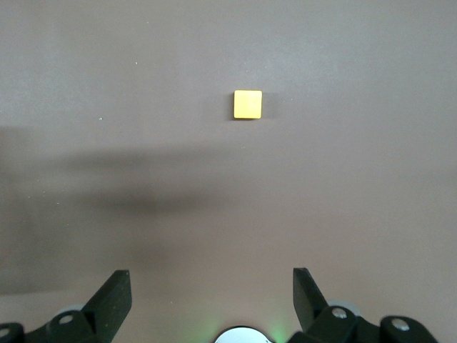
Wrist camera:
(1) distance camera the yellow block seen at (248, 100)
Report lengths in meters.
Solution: about 0.512 m
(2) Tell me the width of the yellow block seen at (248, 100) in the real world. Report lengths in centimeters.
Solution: about 4.9 cm
